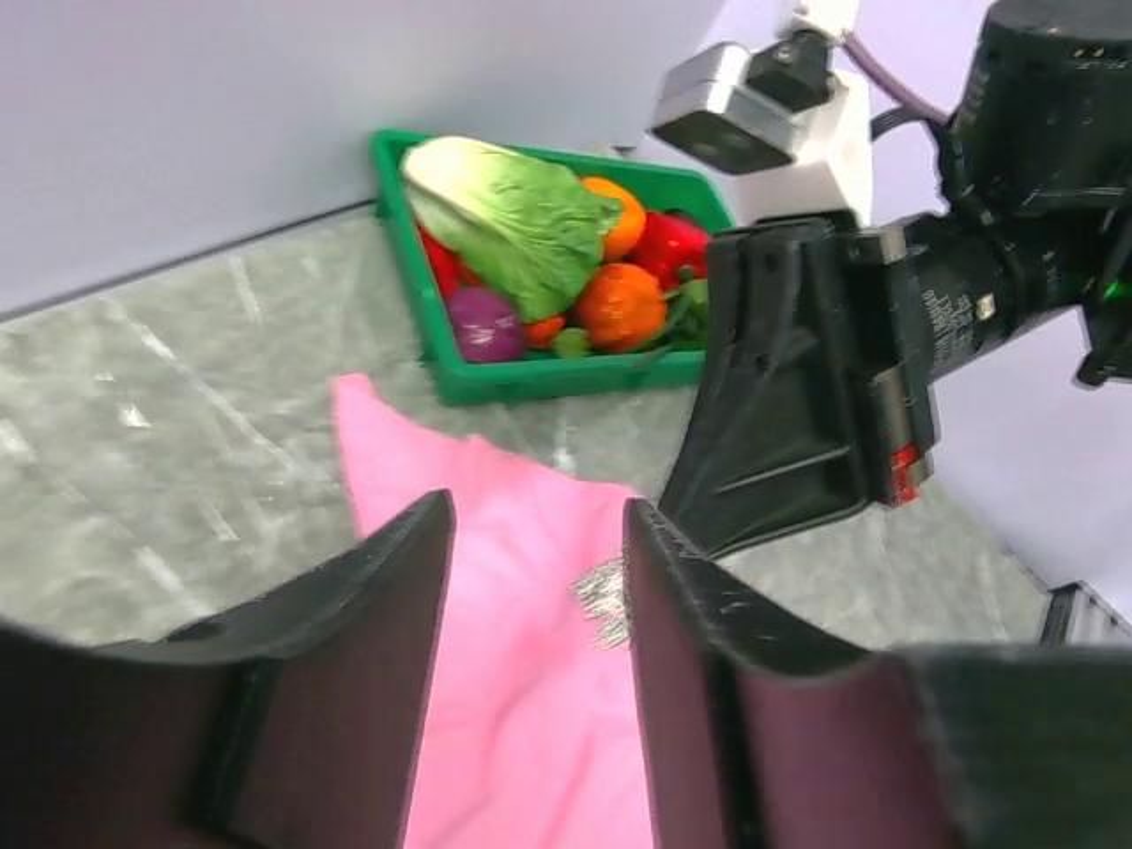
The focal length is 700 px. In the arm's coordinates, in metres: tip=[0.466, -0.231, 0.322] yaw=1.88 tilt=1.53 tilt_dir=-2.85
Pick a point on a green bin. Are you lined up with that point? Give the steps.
Green bin: pixel (543, 375)
Spot straight below the gripper: (332, 767)
Offset right in the image ≈ 0.089 m
Offset up in the image ≈ 0.260 m
Image right, in the arm's axes = (cos(yaw), sin(yaw)) = (cos(1.88), sin(1.88)) = (-0.304, 0.953)
Image up, in the arm's axes = (-sin(yaw), cos(yaw)) = (-0.953, -0.304)
Move = offset right × image right + offset up × image up = 0.089 × (-0.304, 0.953) + 0.260 × (-0.953, -0.304) = (-0.275, 0.006) m
Goal = tip + move = (0.466, -0.231) + (-0.275, 0.006) = (0.191, -0.225) m
Distance to move = √((-0.275)² + 0.006²) = 0.275 m
Lined up (within 0.02 m)? 0.275 ≥ 0.02, so no
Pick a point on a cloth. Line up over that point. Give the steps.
Cloth: pixel (533, 761)
Spot straight below the gripper: (332, 767)
Offset right in the image ≈ 0.116 m
Offset up in the image ≈ 0.013 m
Image right, in the arm's axes = (cos(yaw), sin(yaw)) = (cos(1.88), sin(1.88)) = (-0.304, 0.953)
Image up, in the arm's axes = (-sin(yaw), cos(yaw)) = (-0.953, -0.304)
Move = offset right × image right + offset up × image up = 0.116 × (-0.304, 0.953) + 0.013 × (-0.953, -0.304) = (-0.048, 0.107) m
Goal = tip + move = (0.466, -0.231) + (-0.048, 0.107) = (0.418, -0.124) m
Distance to move = √((-0.048)² + 0.107²) = 0.117 m
Lined up before moving (within 0.02 m)? 0.117 ≥ 0.02, so no
